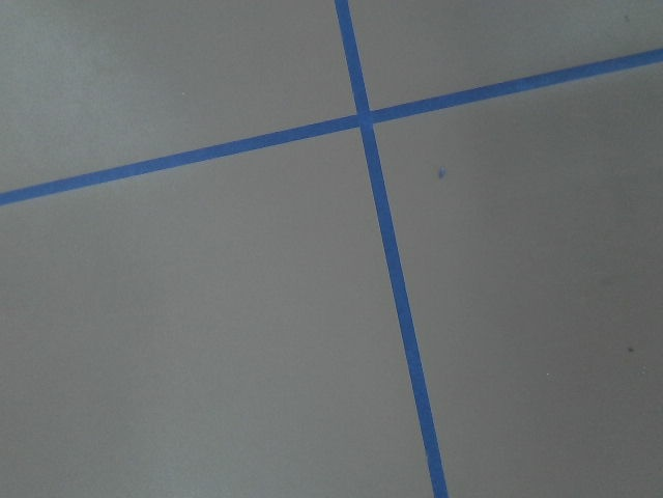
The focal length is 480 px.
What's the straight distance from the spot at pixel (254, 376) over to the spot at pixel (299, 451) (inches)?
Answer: 2.6 inches
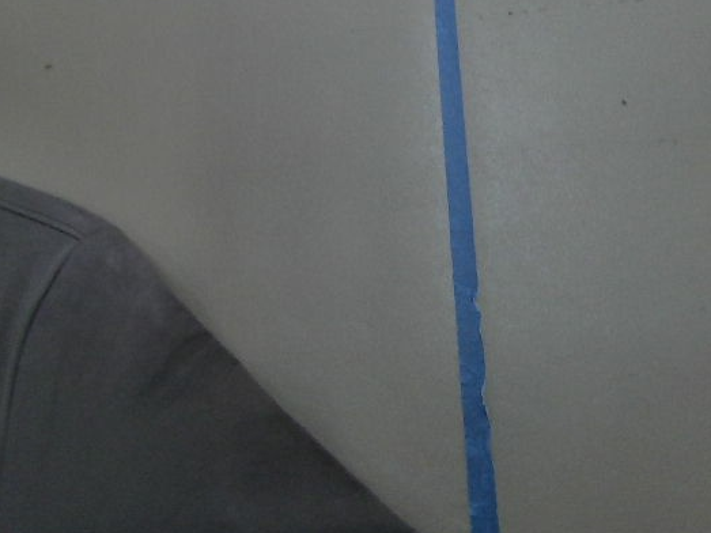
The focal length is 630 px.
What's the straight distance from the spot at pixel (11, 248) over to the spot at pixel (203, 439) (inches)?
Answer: 5.4 inches
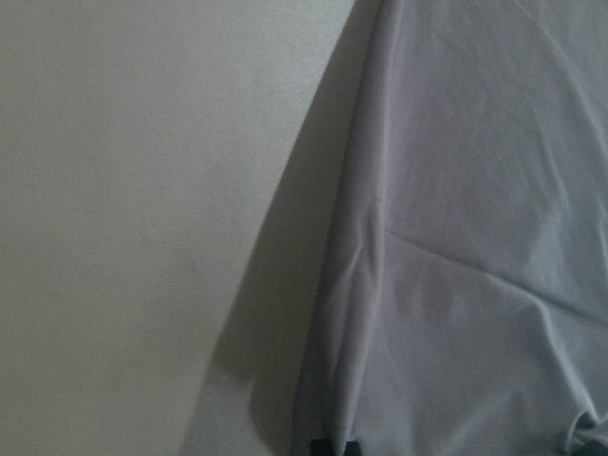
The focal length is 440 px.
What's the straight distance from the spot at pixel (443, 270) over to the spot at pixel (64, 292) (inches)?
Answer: 7.0 inches
